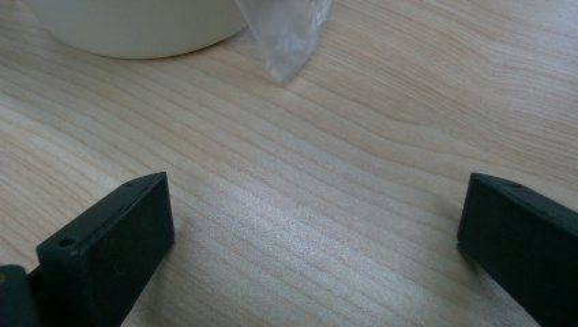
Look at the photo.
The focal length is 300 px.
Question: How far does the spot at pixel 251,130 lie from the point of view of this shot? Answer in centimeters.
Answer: roughly 11.9 centimeters

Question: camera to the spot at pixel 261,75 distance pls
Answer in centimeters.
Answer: roughly 13.3 centimeters

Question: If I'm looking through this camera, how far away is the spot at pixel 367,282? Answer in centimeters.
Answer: roughly 9.5 centimeters

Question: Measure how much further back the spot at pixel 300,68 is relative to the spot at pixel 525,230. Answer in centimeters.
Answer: roughly 7.0 centimeters

